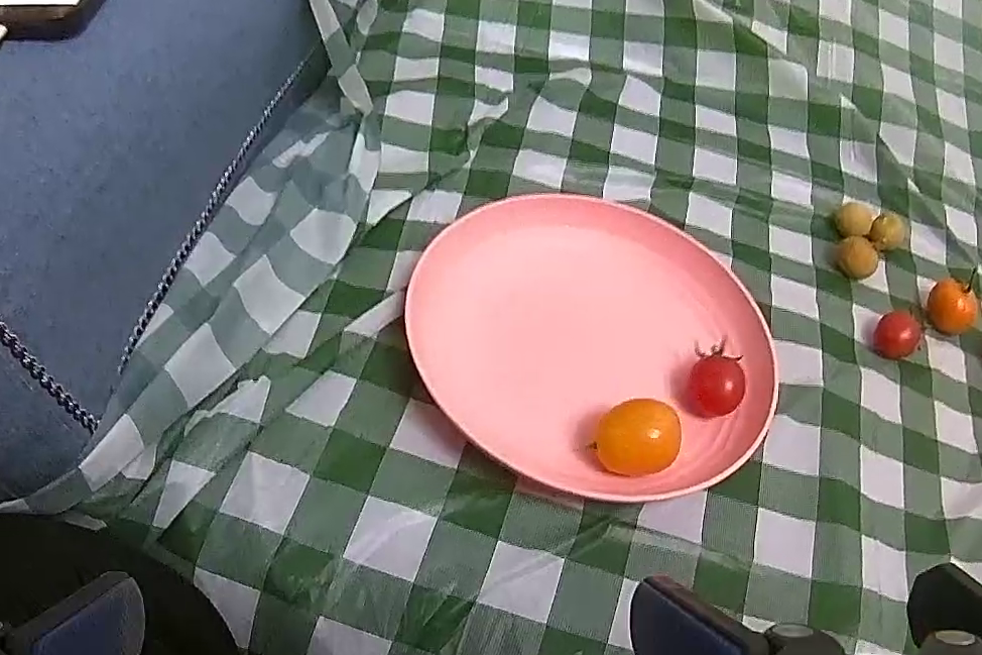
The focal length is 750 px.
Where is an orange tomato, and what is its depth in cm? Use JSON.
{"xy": [638, 433], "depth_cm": 32.2}
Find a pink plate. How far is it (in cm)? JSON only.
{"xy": [548, 311], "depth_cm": 39.2}
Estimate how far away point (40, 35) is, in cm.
27.9
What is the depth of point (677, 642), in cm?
11.5
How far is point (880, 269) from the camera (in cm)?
43.5
